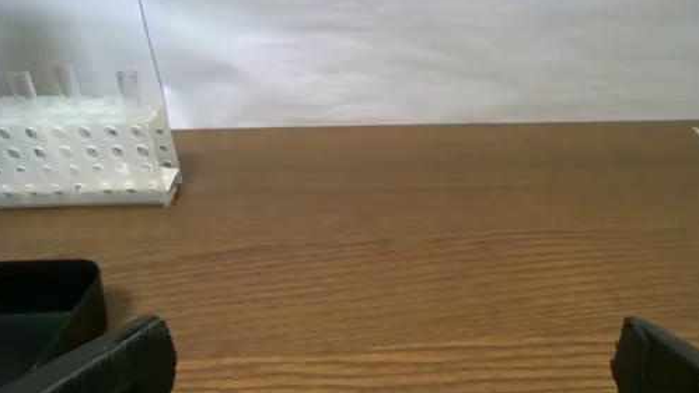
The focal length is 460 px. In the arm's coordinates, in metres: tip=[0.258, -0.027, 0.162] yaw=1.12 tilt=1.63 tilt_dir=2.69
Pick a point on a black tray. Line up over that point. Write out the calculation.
Black tray: pixel (25, 305)
Where the gripper would land: below the image
Gap right in the image ≈ -0.267 m
Gap up in the image ≈ 0.150 m
Image right, in the arm's axes = (cos(yaw), sin(yaw)) = (cos(1.12), sin(1.12)) = (0.436, 0.900)
Image up, in the arm's axes = (-sin(yaw), cos(yaw)) = (-0.900, 0.436)
Move = gap right × image right + gap up × image up = -0.267 × (0.436, 0.900) + 0.150 × (-0.900, 0.436) = (-0.251, -0.175) m
Goal = tip + move = (0.258, -0.027) + (-0.251, -0.175) = (0.007, -0.202) m
Distance to move = √((-0.251)² + (-0.175)²) = 0.306 m
Lined up to begin with (within 0.02 m)? 0.306 ≥ 0.02, so no
